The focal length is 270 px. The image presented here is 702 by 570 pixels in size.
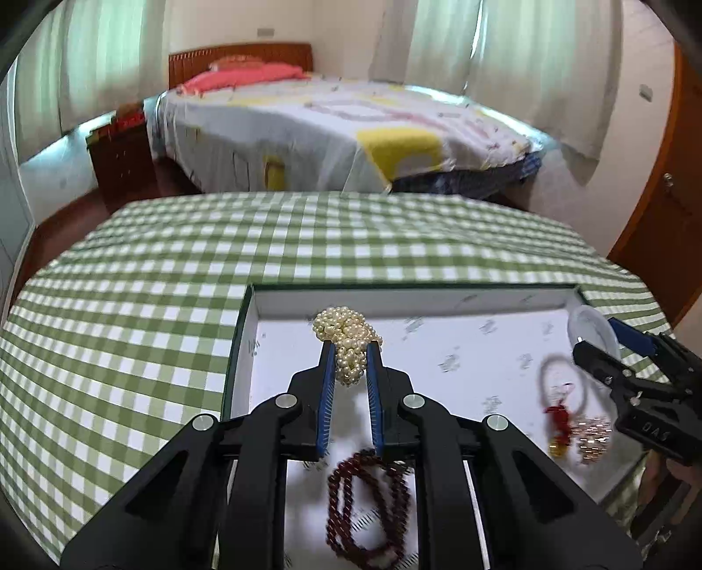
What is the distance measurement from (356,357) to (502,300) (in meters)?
0.169

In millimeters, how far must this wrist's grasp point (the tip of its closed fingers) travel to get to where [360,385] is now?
55

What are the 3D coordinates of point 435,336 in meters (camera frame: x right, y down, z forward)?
(0.067, 0.043, 0.206)

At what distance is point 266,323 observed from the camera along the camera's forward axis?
199 mm

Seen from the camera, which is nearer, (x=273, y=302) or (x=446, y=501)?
(x=446, y=501)

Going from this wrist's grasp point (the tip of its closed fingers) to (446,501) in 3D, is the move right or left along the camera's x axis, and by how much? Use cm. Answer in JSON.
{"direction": "right", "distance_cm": 2.1}

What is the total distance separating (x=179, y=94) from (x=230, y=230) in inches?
71.92

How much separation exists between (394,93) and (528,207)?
1053 millimetres

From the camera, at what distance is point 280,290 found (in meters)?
0.187

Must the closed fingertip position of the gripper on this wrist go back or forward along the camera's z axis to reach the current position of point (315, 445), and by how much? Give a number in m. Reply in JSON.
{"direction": "back", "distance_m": 0.065}

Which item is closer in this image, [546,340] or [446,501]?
[446,501]

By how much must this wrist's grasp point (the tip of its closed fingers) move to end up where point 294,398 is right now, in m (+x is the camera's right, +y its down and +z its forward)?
(-0.018, 0.002, -0.051)

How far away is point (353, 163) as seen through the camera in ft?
1.245

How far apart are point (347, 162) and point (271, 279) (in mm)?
245

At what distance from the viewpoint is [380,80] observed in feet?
5.219

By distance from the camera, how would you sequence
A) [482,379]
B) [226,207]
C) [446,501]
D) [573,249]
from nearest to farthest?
[446,501] < [482,379] < [226,207] < [573,249]

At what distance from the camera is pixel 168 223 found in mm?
280

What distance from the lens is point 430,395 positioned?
0.171 meters

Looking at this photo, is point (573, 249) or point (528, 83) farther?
point (528, 83)

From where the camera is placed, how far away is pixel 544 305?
0.772 ft

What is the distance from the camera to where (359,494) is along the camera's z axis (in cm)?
12.0

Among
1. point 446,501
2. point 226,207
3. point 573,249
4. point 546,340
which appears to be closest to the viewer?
point 446,501

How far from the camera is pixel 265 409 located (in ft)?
0.243

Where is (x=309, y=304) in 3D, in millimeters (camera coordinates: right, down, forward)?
(-31, 16, 199)

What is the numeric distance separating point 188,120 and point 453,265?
46.96 inches

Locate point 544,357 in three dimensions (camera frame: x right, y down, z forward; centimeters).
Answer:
(17.8, 6.8, 19.6)

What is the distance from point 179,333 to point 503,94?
1.731 metres
